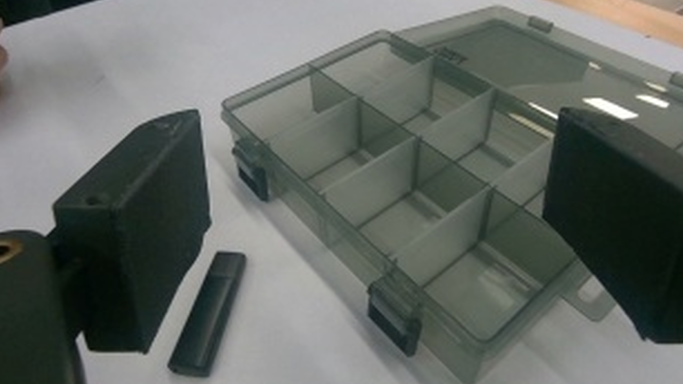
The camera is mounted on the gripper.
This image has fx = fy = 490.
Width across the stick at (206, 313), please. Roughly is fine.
roughly 2 cm

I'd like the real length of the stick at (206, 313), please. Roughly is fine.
roughly 6 cm

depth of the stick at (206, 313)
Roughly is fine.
roughly 22 cm

